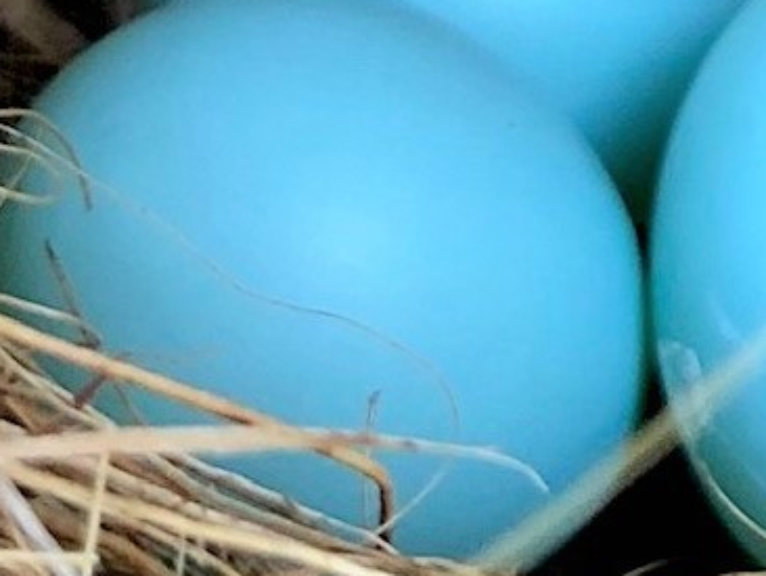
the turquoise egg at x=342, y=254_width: 2.0 centimetres.
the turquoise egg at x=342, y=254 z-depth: 9.0 centimetres.
